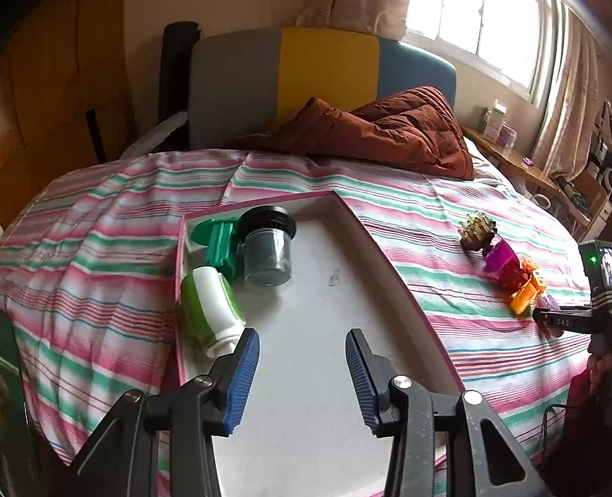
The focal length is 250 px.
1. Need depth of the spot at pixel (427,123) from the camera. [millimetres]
501mm
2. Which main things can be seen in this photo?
A bed with striped bedding, a tray holding a few containers, a brown quilted item, some small colourful objects, a window with curtains, and robot grippers.
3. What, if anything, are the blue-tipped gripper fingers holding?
Nothing
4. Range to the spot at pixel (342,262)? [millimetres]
253mm
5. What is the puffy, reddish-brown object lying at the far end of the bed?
A quilted jacket or blanket
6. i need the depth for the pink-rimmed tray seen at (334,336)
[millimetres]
194mm
